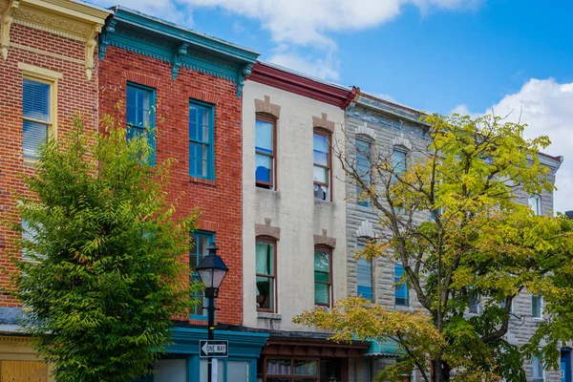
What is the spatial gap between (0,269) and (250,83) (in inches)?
387

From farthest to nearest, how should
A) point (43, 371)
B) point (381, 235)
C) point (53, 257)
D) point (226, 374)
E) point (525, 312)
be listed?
point (525, 312) > point (381, 235) > point (226, 374) > point (43, 371) > point (53, 257)

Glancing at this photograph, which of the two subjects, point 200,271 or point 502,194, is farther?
point 502,194

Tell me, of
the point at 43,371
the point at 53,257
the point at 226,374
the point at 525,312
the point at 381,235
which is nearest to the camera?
the point at 53,257

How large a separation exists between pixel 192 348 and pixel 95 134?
23.7 ft

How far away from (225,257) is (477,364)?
722 cm

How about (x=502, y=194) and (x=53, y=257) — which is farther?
(x=502, y=194)

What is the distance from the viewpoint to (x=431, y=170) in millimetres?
25562

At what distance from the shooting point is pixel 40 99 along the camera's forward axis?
22.5m

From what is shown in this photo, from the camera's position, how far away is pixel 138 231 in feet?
60.5

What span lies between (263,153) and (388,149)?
5624mm

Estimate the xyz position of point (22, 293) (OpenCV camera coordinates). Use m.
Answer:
(-5.29, 2.06, 19.25)

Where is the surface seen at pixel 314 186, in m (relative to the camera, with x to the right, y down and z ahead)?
(0.86, -0.13, 29.45)

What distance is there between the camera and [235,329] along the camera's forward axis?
25734 millimetres

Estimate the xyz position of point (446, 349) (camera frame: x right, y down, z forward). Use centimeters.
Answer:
(406, 401, 2438)

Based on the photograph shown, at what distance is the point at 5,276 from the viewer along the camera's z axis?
21062mm

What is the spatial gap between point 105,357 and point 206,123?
9933 mm

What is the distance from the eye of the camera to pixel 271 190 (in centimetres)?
2780

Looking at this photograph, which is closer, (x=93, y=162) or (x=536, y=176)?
(x=93, y=162)

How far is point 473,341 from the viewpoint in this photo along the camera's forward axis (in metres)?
24.8

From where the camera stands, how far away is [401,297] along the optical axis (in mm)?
32125

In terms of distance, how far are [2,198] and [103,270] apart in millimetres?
4614

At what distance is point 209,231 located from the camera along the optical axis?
2577 cm
